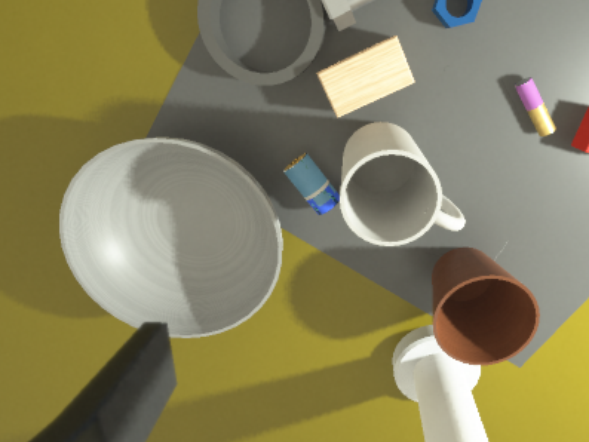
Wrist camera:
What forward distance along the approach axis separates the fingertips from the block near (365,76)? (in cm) Around 26.0 cm.
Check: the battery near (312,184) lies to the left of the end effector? Yes.
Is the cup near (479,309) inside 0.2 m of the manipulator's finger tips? No.
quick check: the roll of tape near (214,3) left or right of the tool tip Left.
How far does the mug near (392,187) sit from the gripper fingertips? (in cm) Around 30.0 cm.
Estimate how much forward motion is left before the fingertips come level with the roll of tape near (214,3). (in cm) Around 27.8 cm.
